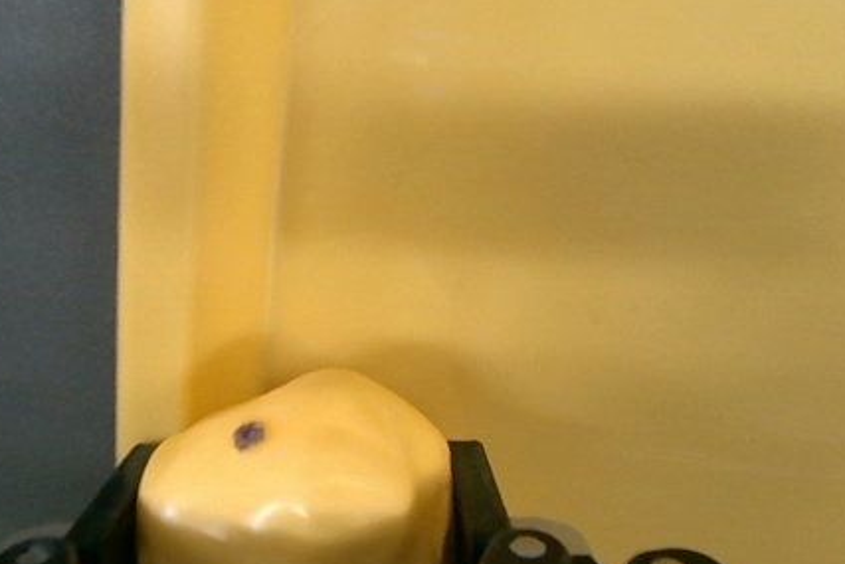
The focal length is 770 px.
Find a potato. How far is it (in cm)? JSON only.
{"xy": [295, 521], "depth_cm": 11.5}
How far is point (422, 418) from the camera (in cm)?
14.0
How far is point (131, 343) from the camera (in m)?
0.144
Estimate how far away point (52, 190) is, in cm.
16.8
